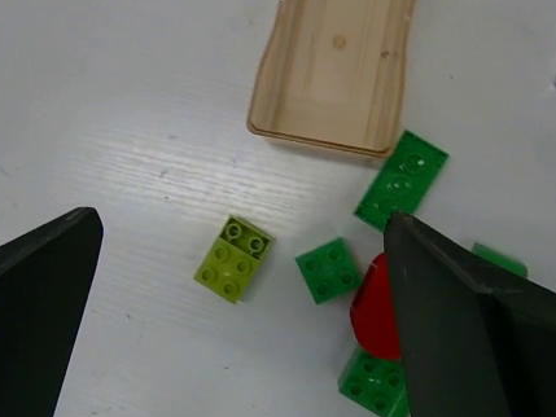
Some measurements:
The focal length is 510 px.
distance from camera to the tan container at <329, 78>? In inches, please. Estimated at 13.4 in.
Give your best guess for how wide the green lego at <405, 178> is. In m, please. The green lego at <405, 178>: about 0.030 m.
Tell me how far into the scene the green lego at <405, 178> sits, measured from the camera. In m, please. 0.319 m from the camera.
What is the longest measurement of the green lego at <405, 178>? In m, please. Somewhere around 0.064 m.
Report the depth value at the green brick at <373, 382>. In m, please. About 0.300 m from the camera.
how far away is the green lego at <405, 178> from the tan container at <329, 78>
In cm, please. approx 8.2 cm
